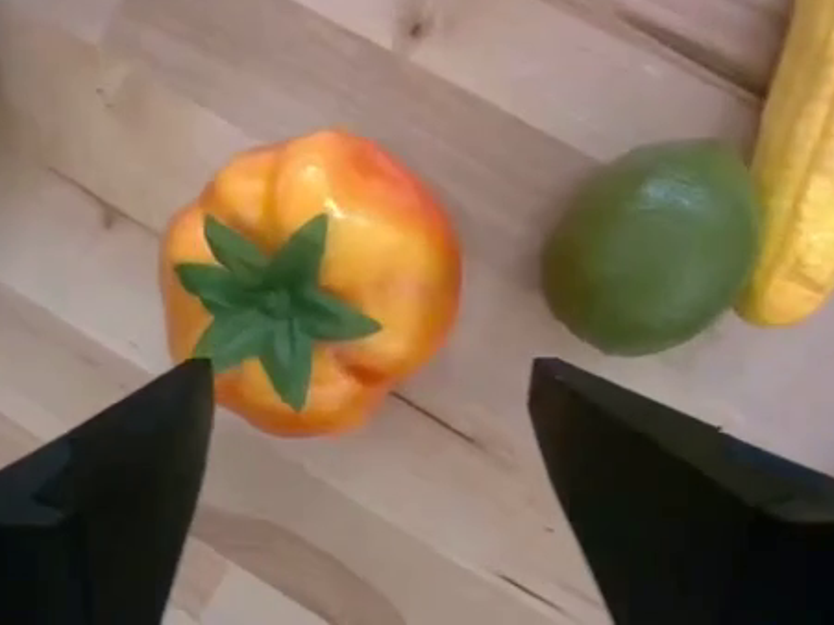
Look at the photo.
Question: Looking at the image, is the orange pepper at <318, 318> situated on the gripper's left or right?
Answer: The orange pepper at <318, 318> is positioned to the gripper's left.

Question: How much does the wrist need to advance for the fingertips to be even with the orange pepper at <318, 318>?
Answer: The along-axis distance from the fingertips to the orange pepper at <318, 318> works out to 1.2 in.

